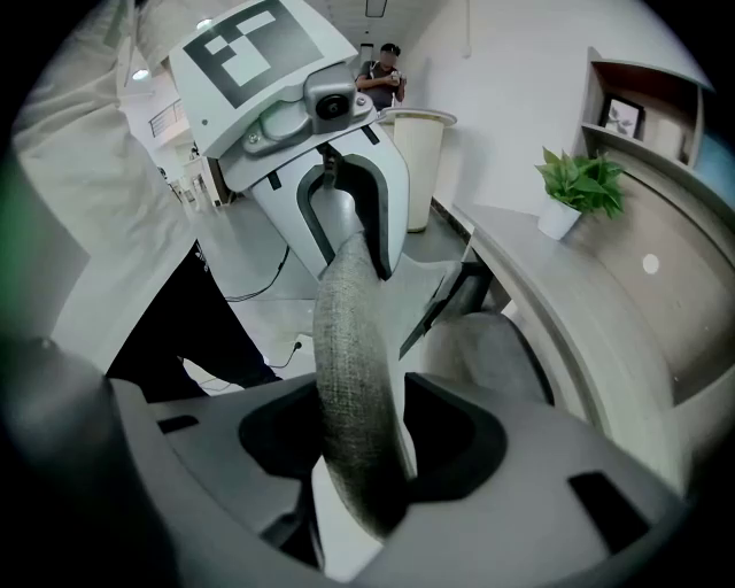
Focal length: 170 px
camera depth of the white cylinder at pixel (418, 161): 0.853 metres
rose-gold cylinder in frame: No
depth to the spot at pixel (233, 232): 1.524 metres
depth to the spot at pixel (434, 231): 1.211 metres
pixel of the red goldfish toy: No red goldfish toy visible
